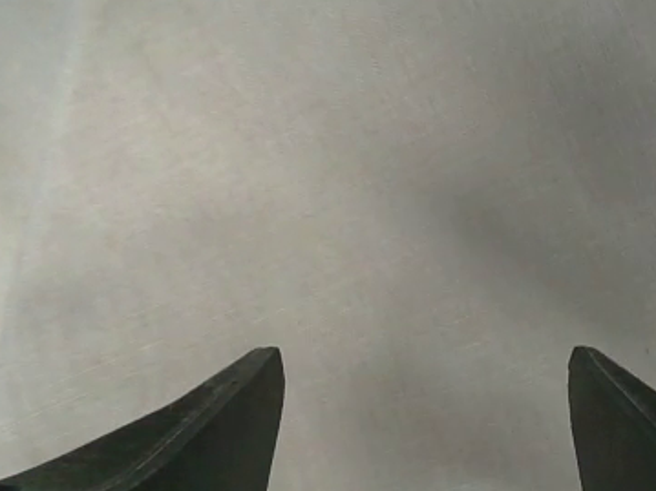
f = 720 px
the depth at point (554, 17)?
A: 8.9 cm
B: 19.2 cm
C: 4.2 cm
D: 41.1 cm
B
Between point (636, 30) and point (64, 444), what's closest to the camera?
A: point (636, 30)
B: point (64, 444)
A
From this vantage point, how far off is point (344, 157)?
A: 11.9 cm
B: 23.0 cm
B
If you measured straight from point (344, 157) to point (576, 238) with a ruler, what would you get?
A: 7.7 cm
B: 14.2 cm
A
